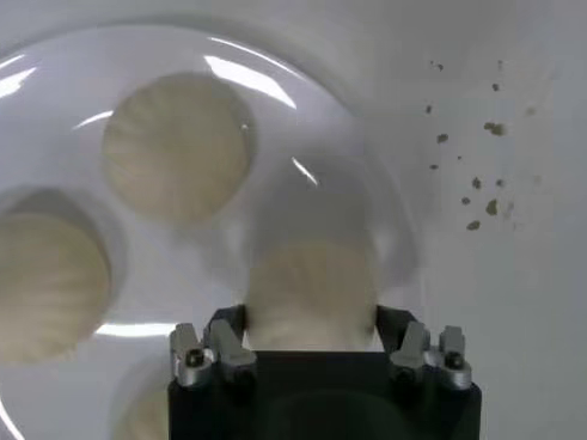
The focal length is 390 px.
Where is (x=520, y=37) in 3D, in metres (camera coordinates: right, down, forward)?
(0.165, -0.132, 0.282)

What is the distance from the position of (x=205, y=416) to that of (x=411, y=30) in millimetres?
267

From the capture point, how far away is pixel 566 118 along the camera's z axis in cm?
28.6

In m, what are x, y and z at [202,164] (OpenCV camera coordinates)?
(-0.054, -0.033, 0.231)

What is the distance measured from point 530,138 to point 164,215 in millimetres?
260

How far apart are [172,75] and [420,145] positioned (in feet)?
0.549

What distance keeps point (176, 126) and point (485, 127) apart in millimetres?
212

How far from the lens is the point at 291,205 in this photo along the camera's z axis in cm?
25.4

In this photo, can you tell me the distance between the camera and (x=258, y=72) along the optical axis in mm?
233

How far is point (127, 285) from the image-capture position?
240mm

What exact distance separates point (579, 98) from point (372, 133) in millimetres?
162

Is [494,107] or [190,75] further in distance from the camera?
[494,107]

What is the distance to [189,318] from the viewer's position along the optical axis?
246mm

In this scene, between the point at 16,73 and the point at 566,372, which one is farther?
the point at 566,372

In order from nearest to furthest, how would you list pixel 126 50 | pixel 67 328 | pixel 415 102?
pixel 67 328 → pixel 126 50 → pixel 415 102

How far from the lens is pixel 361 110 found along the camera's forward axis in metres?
0.266

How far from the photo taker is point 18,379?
23.1cm

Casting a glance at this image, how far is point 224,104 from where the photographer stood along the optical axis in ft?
0.778

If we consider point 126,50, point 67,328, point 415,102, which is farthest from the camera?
point 415,102

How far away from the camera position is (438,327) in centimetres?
27.1

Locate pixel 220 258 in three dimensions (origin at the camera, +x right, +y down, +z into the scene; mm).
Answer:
(-46, 25, 249)

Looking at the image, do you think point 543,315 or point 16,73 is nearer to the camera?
point 16,73

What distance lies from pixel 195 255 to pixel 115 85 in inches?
4.37
